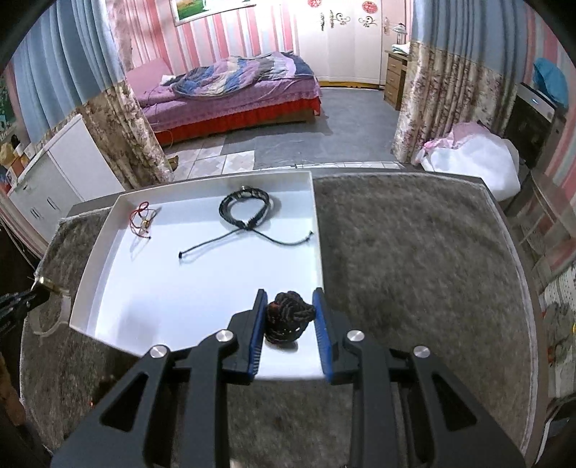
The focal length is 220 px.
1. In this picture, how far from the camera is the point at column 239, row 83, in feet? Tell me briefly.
That's 5.2 feet.
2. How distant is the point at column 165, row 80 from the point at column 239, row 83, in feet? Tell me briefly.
6.9 feet
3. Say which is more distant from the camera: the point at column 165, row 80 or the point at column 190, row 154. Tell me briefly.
The more distant is the point at column 165, row 80.
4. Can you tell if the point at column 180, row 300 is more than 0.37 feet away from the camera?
yes
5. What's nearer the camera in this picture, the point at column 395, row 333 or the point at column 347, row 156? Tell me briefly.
Pretty sure it's the point at column 395, row 333.
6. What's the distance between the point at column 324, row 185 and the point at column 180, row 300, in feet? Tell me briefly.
It's about 0.8 feet.
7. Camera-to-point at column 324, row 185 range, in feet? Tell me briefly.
Approximately 1.0 feet.
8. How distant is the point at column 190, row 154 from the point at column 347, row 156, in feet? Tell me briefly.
Roughly 4.6 feet in a straight line.
